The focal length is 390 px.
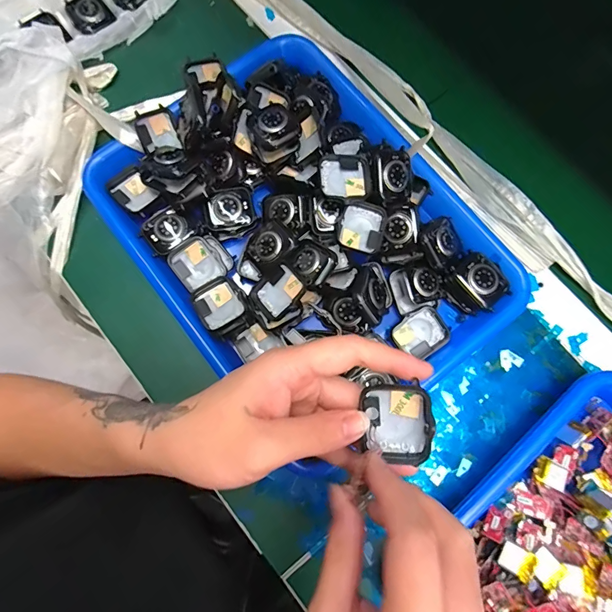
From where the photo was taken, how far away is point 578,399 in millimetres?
295

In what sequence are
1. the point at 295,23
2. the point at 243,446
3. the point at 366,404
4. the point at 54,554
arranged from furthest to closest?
1. the point at 295,23
2. the point at 54,554
3. the point at 366,404
4. the point at 243,446

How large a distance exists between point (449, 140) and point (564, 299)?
0.178m

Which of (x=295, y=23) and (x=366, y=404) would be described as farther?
(x=295, y=23)

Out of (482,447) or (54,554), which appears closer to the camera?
(54,554)

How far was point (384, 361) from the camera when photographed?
8.13 inches

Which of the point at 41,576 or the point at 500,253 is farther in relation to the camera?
the point at 500,253

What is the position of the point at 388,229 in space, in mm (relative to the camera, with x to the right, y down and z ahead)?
(70, -64, 327)

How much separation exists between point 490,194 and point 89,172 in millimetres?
355

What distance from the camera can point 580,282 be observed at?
341 millimetres

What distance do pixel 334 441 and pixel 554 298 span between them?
0.850 feet

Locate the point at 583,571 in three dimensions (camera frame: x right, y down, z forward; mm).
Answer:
(184, 177, 258)

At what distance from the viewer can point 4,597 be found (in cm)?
20.9

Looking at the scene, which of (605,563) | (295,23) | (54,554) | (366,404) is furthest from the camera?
(295,23)

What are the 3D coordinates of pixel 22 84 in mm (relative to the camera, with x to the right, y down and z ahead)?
(-254, -198, 348)

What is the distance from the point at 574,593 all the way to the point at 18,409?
38.9cm

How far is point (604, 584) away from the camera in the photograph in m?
0.259

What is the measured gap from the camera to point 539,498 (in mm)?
281

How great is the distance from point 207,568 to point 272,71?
0.425 metres

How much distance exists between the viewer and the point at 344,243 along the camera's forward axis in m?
0.322

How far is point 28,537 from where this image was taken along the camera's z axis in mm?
233

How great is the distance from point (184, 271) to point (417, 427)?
0.223 meters

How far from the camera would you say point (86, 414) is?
9.28 inches
